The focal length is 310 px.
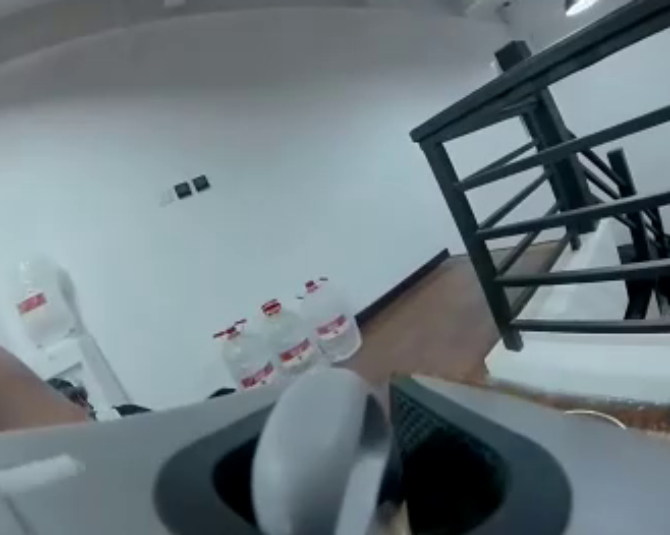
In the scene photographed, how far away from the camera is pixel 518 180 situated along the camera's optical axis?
3.159m

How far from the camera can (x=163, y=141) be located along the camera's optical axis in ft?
5.685

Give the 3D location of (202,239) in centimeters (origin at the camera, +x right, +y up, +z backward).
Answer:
(-83.2, 16.5, -186.8)

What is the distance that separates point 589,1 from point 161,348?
17.892 feet

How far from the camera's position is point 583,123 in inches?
137.48

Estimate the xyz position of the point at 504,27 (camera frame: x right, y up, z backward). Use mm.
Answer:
(2663, 3826, -3552)

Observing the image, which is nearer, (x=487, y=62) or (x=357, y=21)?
(x=357, y=21)

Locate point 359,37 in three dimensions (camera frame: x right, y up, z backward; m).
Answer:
(0.182, 2.107, -2.343)

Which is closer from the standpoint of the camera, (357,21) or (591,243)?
(591,243)

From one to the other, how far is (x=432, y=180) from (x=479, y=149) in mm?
913

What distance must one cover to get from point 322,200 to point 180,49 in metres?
1.493

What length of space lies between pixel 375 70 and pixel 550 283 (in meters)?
2.501

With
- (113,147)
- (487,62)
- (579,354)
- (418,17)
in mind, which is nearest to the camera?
(579,354)

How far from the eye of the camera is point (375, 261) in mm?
2424

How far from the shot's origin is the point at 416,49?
8.715 ft

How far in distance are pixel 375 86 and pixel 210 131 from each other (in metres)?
1.506

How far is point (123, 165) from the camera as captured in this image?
1.634 metres

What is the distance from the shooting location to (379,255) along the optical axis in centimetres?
244.1

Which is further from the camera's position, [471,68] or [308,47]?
[471,68]

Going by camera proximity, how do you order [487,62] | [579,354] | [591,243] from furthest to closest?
[487,62]
[591,243]
[579,354]

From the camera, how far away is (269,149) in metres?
2.037

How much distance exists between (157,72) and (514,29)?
5302mm

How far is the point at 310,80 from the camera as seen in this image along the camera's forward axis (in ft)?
7.049
